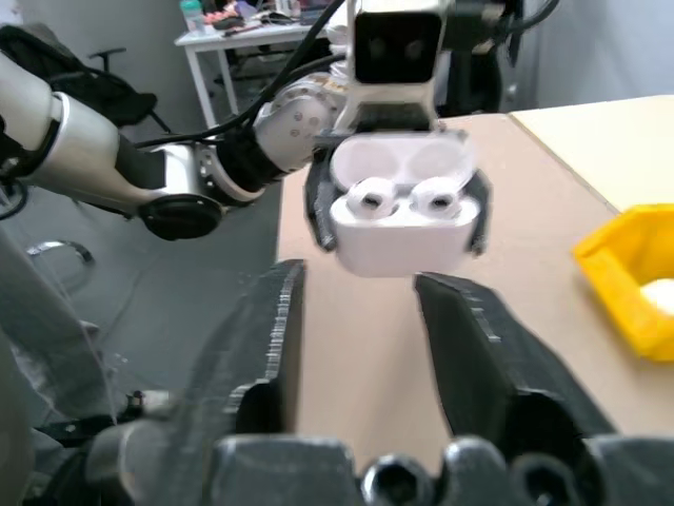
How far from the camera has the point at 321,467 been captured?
0.154 feet

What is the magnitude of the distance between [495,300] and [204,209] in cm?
29.1

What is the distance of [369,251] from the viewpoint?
0.144 m

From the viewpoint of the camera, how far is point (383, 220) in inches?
5.38

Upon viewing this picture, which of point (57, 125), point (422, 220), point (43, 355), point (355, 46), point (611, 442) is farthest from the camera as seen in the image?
point (43, 355)

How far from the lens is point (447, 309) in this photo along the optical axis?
3.20 inches

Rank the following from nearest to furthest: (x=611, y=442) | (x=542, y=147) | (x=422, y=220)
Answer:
(x=611, y=442), (x=422, y=220), (x=542, y=147)

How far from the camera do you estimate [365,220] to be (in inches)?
5.42

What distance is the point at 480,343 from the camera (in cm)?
6.7

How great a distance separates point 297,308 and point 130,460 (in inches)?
15.09

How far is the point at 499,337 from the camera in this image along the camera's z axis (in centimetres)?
6.7

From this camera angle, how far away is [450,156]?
14.1 cm

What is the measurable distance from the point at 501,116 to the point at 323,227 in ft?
2.244

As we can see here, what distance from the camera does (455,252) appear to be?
0.144 metres

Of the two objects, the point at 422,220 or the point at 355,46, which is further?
the point at 355,46

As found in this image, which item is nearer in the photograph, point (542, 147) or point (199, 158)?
point (199, 158)

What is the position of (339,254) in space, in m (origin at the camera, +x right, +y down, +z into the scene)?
(0.003, 0.001, 0.152)

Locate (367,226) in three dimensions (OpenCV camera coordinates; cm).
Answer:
(1.2, -0.9, 13.6)

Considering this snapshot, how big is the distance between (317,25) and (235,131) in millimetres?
100

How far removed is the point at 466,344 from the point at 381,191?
71mm

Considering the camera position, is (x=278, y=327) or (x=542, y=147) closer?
(x=278, y=327)

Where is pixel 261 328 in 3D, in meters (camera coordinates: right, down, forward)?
(-0.011, 0.012, 0.067)

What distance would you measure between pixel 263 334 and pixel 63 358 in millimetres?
1019
